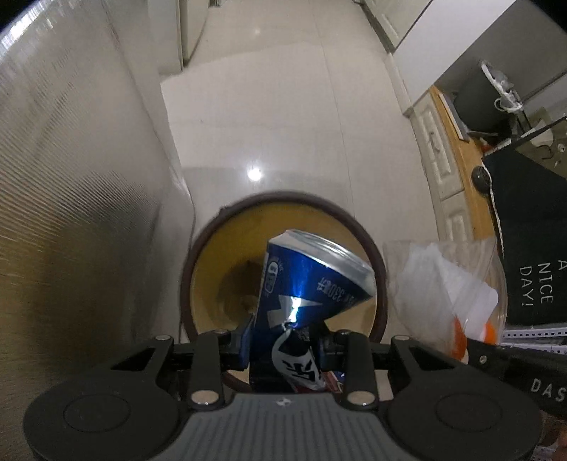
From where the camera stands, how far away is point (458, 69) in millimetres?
696

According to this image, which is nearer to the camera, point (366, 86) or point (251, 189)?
point (251, 189)

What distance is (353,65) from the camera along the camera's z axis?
3.562 feet

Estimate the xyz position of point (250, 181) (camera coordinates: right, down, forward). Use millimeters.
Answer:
(-108, -255, 848)

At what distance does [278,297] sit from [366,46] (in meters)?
1.748

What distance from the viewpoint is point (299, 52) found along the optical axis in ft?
3.367

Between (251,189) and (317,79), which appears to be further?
(317,79)

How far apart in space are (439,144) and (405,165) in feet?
0.617

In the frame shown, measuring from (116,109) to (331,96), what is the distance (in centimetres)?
104.0

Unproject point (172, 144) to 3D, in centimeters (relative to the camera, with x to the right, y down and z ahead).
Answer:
(-23.9, -24.7, 49.9)

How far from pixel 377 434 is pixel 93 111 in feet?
0.959

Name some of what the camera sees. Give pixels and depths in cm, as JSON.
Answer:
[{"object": "round bin", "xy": [198, 248], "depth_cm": 27.9}]

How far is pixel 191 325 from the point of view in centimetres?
26.9

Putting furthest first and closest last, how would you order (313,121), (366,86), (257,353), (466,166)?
(366,86), (313,121), (466,166), (257,353)

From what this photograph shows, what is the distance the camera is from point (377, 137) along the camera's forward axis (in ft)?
3.296

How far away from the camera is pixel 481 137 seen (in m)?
0.799

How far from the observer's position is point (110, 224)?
253 millimetres

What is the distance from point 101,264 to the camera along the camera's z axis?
0.782 feet
